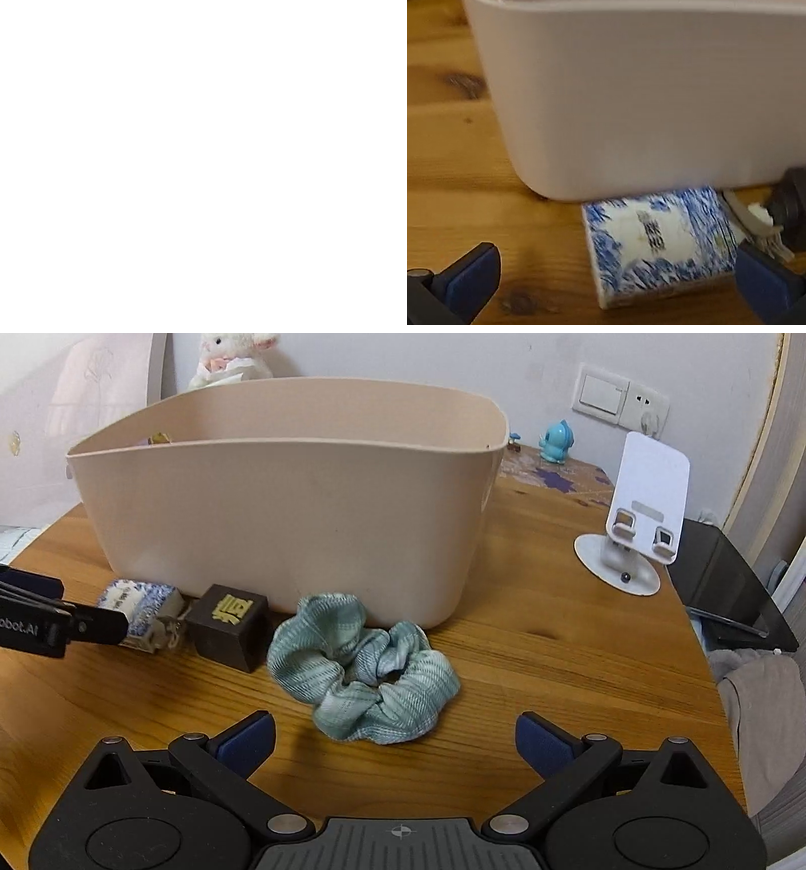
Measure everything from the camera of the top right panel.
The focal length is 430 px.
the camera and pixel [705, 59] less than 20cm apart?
Yes.
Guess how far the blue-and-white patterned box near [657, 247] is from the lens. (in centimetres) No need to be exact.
The camera is 18cm from the blue-and-white patterned box near [657, 247].
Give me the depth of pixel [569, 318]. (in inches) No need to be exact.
Somewhere near 7in.
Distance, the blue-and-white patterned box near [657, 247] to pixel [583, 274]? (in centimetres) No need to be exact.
Just about 4cm.
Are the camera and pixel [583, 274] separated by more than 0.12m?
Yes.
